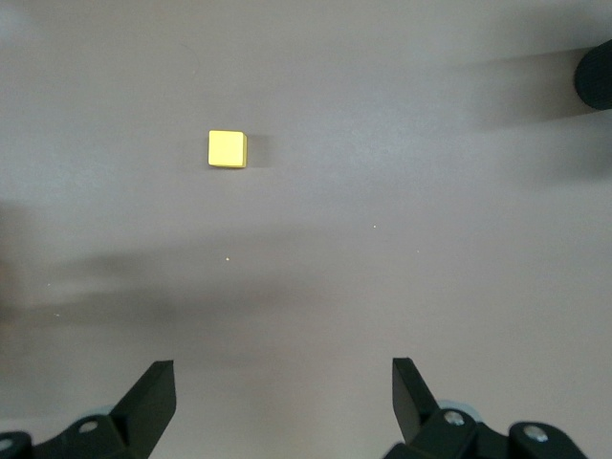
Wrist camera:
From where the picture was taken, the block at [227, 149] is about 54cm away.
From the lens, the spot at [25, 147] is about 60cm away.
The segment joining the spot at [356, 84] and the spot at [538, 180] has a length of 33cm.
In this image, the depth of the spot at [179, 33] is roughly 57cm.
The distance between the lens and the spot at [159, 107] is 58cm.
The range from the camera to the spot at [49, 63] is 58cm.
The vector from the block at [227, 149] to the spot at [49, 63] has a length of 33cm.
